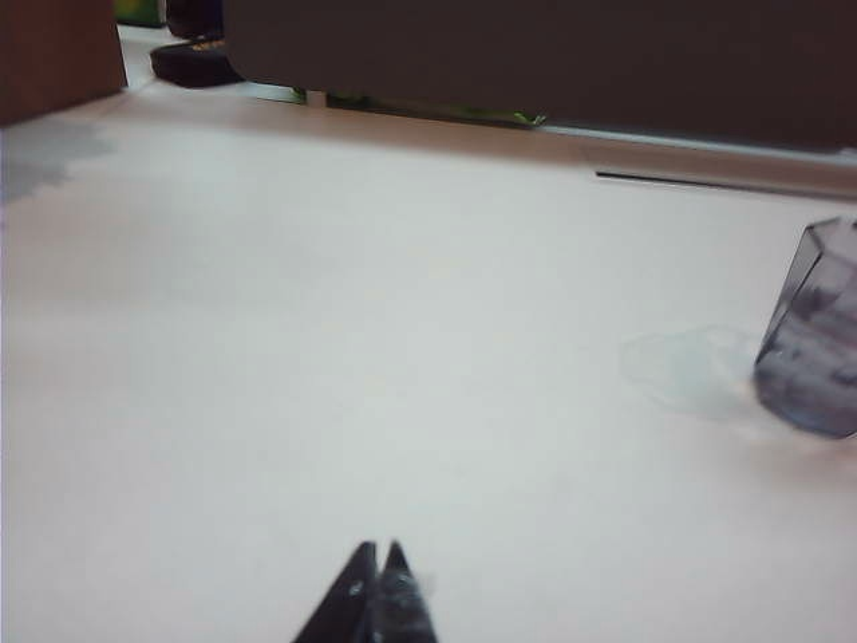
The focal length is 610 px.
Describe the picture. A pale tabletop fills most of the view, with a transparent cup on the right, a large dark panel along the back, a brown object at the upper left and dark gripper tips at the bottom.
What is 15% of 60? 15% of 60 is 9.
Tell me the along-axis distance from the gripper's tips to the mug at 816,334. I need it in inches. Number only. 8.4
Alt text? A robot gripper's dark tips over a mostly bare white surface, with a clear cup at the right edge.
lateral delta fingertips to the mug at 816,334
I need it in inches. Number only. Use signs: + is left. -8.0
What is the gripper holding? Nothing
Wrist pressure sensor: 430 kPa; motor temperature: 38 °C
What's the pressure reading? The wrist pressure sensor reads 430 kPa.
